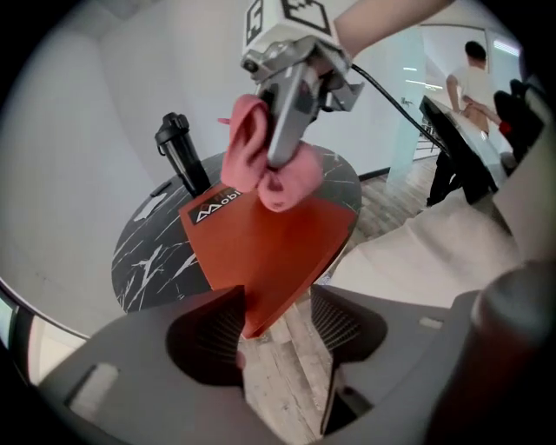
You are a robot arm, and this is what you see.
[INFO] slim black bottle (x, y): x=177, y=152
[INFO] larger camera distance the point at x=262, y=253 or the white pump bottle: not in this picture
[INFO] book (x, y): x=268, y=252
